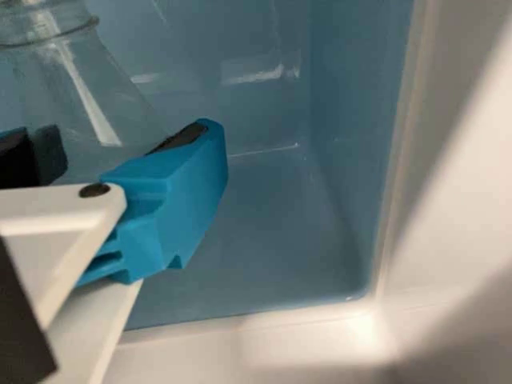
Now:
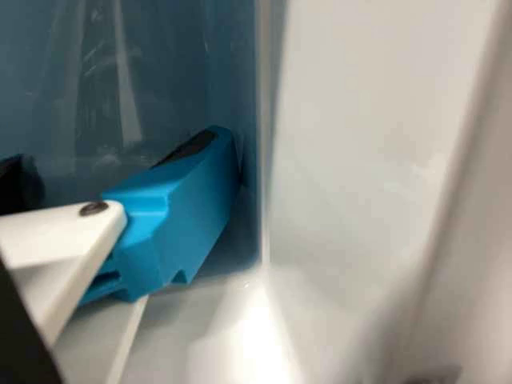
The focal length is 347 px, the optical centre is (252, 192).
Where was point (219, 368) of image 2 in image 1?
out of view
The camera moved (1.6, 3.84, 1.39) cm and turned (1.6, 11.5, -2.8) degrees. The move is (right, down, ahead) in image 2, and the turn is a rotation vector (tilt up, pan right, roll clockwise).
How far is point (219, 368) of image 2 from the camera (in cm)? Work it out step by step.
Same point in image 1: out of view, so can't triangulate
Depth ~ 10.4 cm
